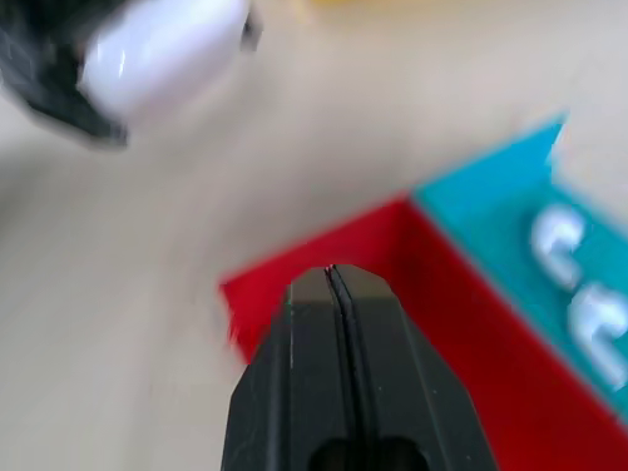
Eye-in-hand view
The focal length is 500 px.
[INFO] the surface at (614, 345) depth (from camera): 16.7 cm.
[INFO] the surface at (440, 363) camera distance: 6.6 cm.
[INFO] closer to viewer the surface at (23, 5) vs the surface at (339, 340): The surface at (339, 340).
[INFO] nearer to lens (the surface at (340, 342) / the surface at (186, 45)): The surface at (340, 342).
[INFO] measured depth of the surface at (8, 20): 15.8 cm.
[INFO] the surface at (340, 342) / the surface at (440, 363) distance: 1.4 cm.
